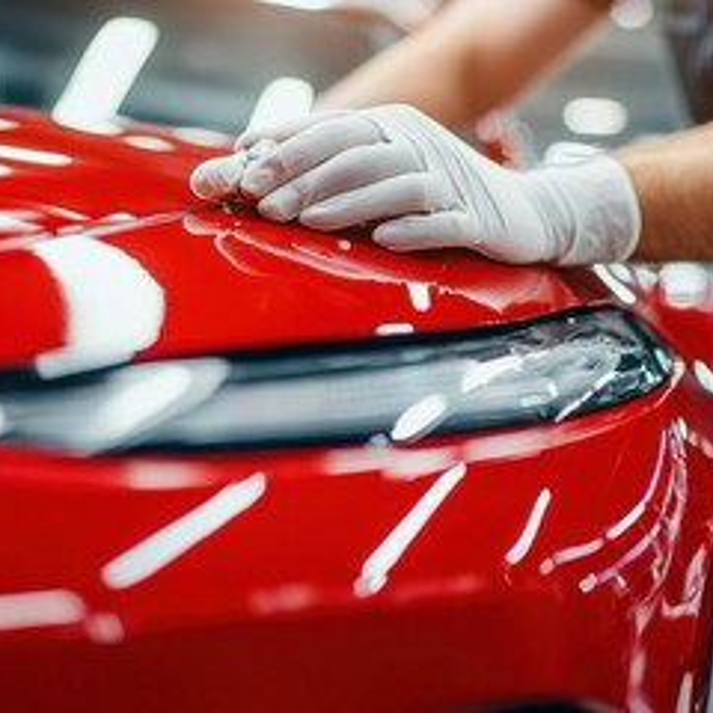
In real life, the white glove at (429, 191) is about twenty-six centimetres long.
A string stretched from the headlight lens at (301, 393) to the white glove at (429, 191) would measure twenty centimetres.
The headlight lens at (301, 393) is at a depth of one hundred six centimetres.
